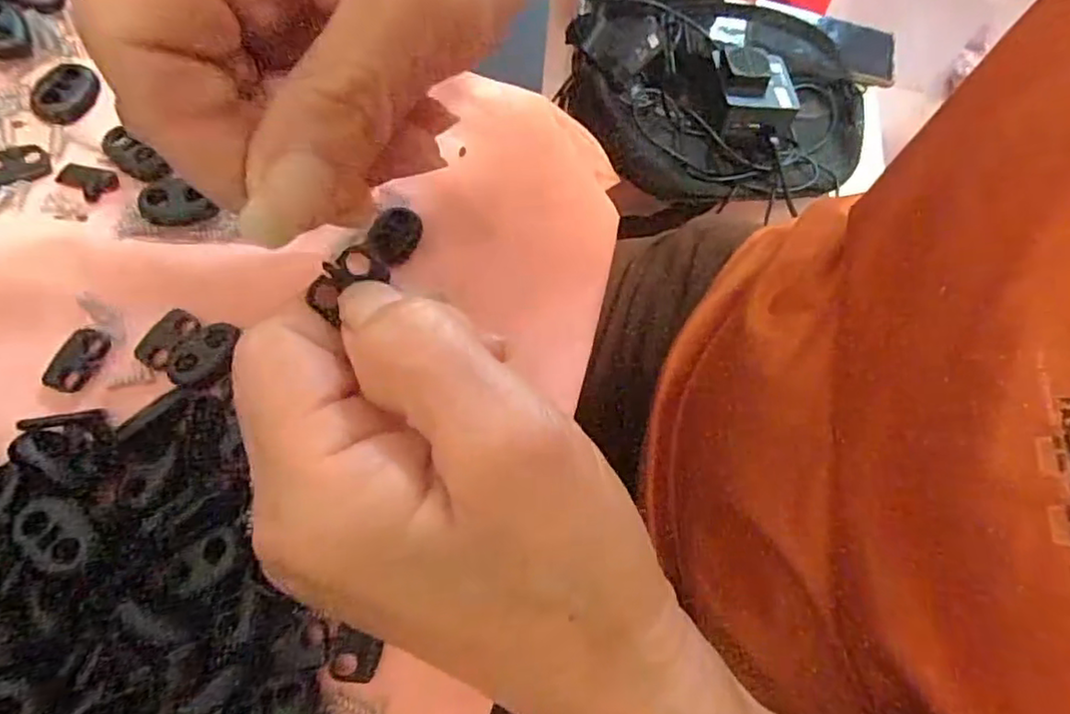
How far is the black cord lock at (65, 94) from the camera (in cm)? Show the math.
Edges: (30, 93), (99, 93)
Physical span ≈ 2.2 cm
Span in pixels = 99 - 30 = 69 px
Focal length ≈ 640 px
Depth = focal length * physical span / span in pixels = 640 * 2.2 / 69 = 20.4 cm
